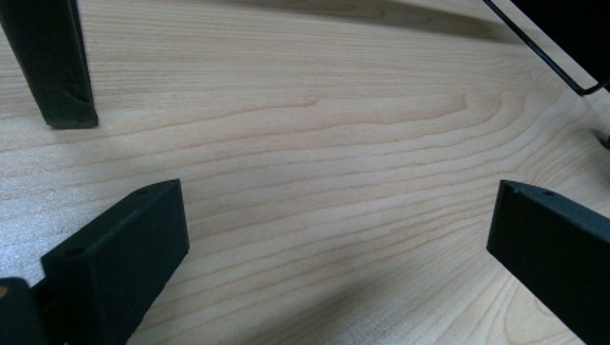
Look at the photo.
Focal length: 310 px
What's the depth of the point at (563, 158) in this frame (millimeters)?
around 265 millimeters
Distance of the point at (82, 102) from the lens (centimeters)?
around 10.4 centimeters
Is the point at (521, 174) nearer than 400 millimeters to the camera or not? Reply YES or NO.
YES
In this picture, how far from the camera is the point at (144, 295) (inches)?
around 2.7 inches
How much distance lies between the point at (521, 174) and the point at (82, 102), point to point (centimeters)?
around 26.0 centimeters
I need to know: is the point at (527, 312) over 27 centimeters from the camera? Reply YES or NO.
NO
